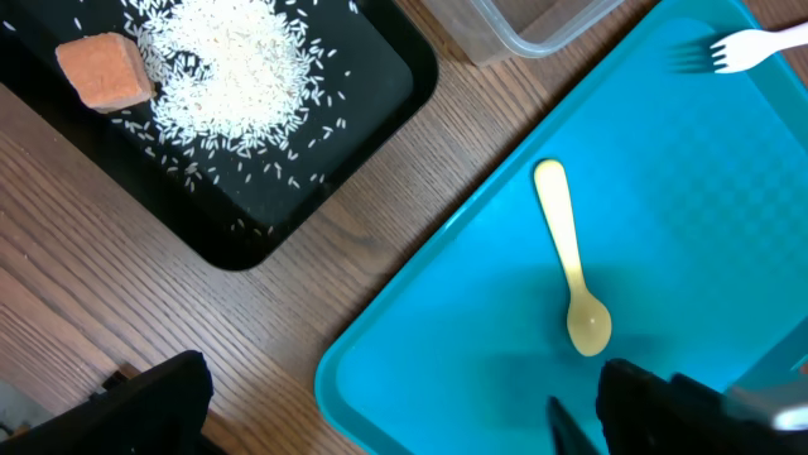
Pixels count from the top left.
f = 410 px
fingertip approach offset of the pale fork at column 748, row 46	22.7 centimetres
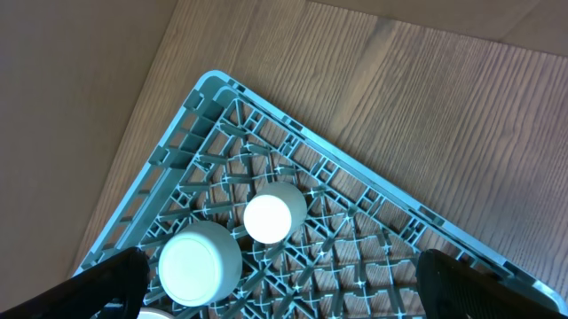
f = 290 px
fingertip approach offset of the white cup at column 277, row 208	20.4 centimetres
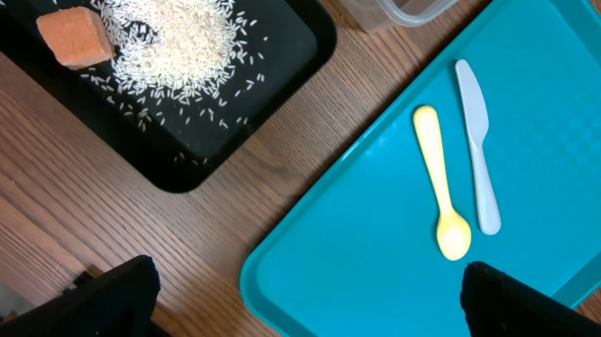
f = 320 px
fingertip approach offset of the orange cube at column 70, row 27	18.1 centimetres
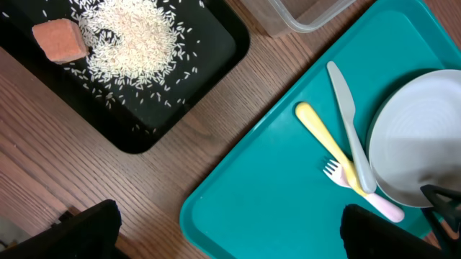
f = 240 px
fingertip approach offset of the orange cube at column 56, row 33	18.1 centimetres
